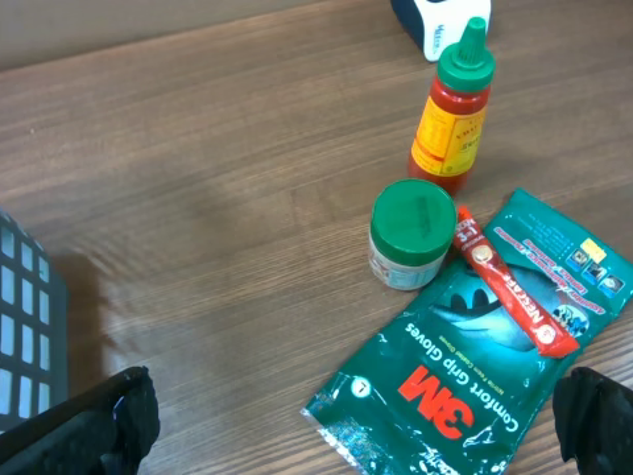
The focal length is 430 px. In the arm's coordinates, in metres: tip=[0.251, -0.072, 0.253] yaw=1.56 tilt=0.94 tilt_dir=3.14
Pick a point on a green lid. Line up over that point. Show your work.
Green lid: pixel (412, 223)
Going straight down, the gripper lands at: (363, 439)
Error right in the image ≈ 0.035 m
Error up in the image ≈ 0.146 m
Image right, in the arm's axes = (cos(yaw), sin(yaw)) = (cos(1.56), sin(1.56)) = (0.011, 1.000)
Image up, in the arm's axes = (-sin(yaw), cos(yaw)) = (-1.000, 0.011)
Move = error right × image right + error up × image up = 0.035 × (0.011, 1.000) + 0.146 × (-1.000, 0.011) = (-0.146, 0.037) m
New position = tip + move = (0.251, -0.072) + (-0.146, 0.037) = (0.105, -0.035) m
Distance to move = √((-0.146)² + 0.037²) = 0.151 m
Lined up before the move (within 0.02 m)? 0.151 ≥ 0.02, so no
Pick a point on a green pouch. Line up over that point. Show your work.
Green pouch: pixel (427, 407)
Going straight down, the gripper lands at: (363, 439)
Error right in the image ≈ 0.049 m
Error up in the image ≈ 0.024 m
Image right, in the arm's axes = (cos(yaw), sin(yaw)) = (cos(1.56), sin(1.56)) = (0.011, 1.000)
Image up, in the arm's axes = (-sin(yaw), cos(yaw)) = (-1.000, 0.011)
Move = error right × image right + error up × image up = 0.049 × (0.011, 1.000) + 0.024 × (-1.000, 0.011) = (-0.023, 0.049) m
New position = tip + move = (0.251, -0.072) + (-0.023, 0.049) = (0.228, -0.023) m
Distance to move = √((-0.023)² + 0.049²) = 0.054 m
Lined up before the move (within 0.02 m)? 0.054 ≥ 0.02, so no
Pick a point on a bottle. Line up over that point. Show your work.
Bottle: pixel (445, 147)
Going straight down, the gripper lands at: (363, 439)
Error right in the image ≈ 0.067 m
Error up in the image ≈ 0.220 m
Image right, in the arm's axes = (cos(yaw), sin(yaw)) = (cos(1.56), sin(1.56)) = (0.011, 1.000)
Image up, in the arm's axes = (-sin(yaw), cos(yaw)) = (-1.000, 0.011)
Move = error right × image right + error up × image up = 0.067 × (0.011, 1.000) + 0.220 × (-1.000, 0.011) = (-0.219, 0.069) m
New position = tip + move = (0.251, -0.072) + (-0.219, 0.069) = (0.032, -0.003) m
Distance to move = √((-0.219)² + 0.069²) = 0.230 m
Lined up before the move (within 0.02 m)? 0.230 ≥ 0.02, so no
